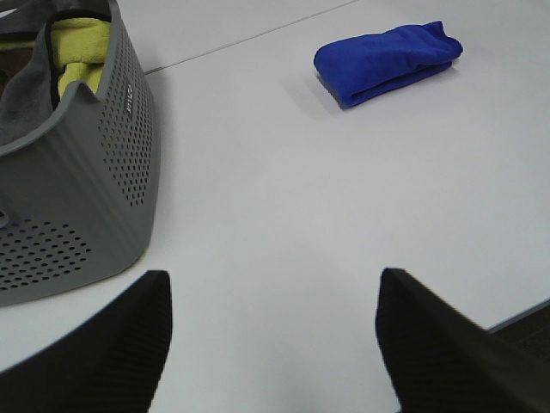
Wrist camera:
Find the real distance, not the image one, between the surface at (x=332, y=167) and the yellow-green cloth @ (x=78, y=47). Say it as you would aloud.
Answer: Three hundred twenty-four millimetres
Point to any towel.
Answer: (x=388, y=63)
